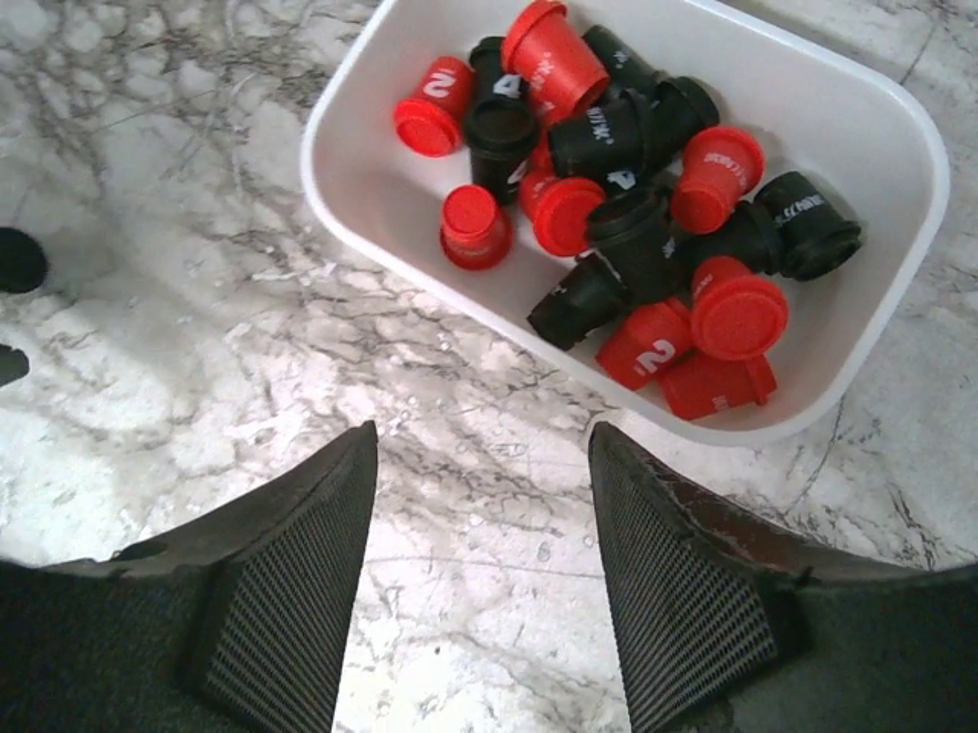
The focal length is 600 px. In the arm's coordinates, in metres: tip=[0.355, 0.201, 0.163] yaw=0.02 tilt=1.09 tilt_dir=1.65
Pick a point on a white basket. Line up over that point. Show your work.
White basket: pixel (830, 118)
Where the gripper would land: (519, 468)
Gap right in the image ~ 0.139 m
Gap up in the image ~ 0.143 m
Image right, in the arm's axes = (cos(yaw), sin(yaw)) = (cos(0.02), sin(0.02)) = (1.000, 0.020)
Image up, in the arm's axes = (-sin(yaw), cos(yaw)) = (-0.020, 1.000)
Move = gap right * image right + gap up * image up = 0.139 * (1.000, 0.020) + 0.143 * (-0.020, 1.000) = (0.136, 0.146) m
Goal = tip + move = (0.355, 0.201) + (0.136, 0.146) = (0.491, 0.347) m
Distance to move = sqrt(0.136**2 + 0.146**2) = 0.200 m
Already lined up (within 0.02 m)? 0.200 >= 0.02, so no
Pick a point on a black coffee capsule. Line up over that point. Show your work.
Black coffee capsule: pixel (819, 240)
Where the gripper would land: (519, 468)
Gap right in the image ~ 0.133 m
Gap up in the image ~ 0.092 m
Image right, in the arm's axes = (cos(yaw), sin(yaw)) = (cos(0.02), sin(0.02)) = (1.000, 0.020)
Image up, in the arm's axes = (-sin(yaw), cos(yaw)) = (-0.020, 1.000)
Move = gap right * image right + gap up * image up = 0.133 * (1.000, 0.020) + 0.092 * (-0.020, 1.000) = (0.131, 0.095) m
Goal = tip + move = (0.355, 0.201) + (0.131, 0.095) = (0.486, 0.296) m
Distance to move = sqrt(0.131**2 + 0.095**2) = 0.162 m
Already lined up (within 0.02 m)? 0.162 >= 0.02, so no
